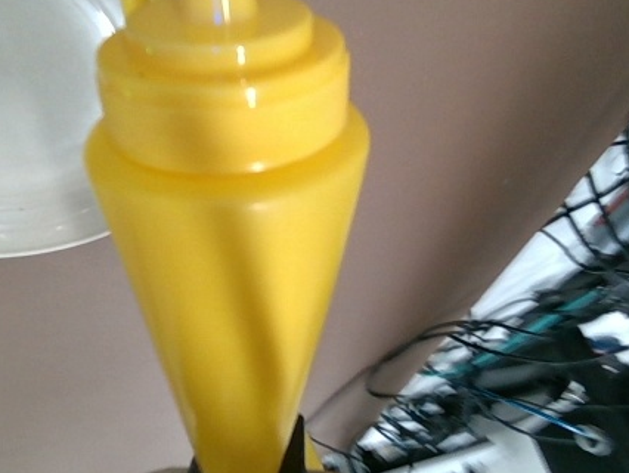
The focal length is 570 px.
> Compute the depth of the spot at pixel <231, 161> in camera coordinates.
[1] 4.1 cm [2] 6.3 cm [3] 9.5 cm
3
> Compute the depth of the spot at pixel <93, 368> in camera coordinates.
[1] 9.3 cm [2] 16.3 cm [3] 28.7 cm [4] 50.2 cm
4
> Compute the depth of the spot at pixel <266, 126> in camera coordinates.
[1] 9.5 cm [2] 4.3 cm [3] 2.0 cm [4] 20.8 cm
1
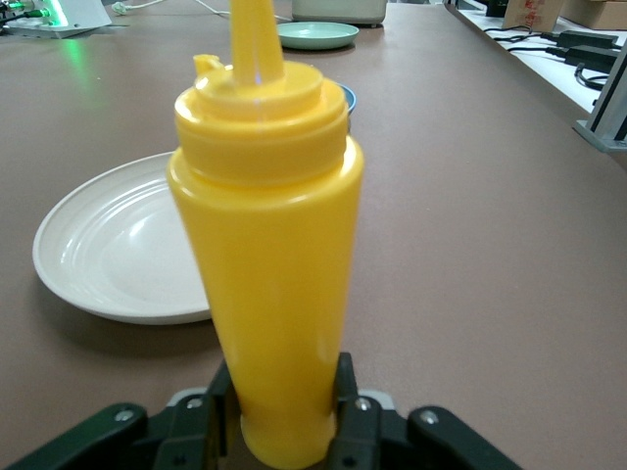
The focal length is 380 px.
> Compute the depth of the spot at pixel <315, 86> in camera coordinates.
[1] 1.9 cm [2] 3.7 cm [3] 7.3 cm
3
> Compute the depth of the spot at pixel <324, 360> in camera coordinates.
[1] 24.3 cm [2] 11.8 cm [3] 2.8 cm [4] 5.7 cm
2
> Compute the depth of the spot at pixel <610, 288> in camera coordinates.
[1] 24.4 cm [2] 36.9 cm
1
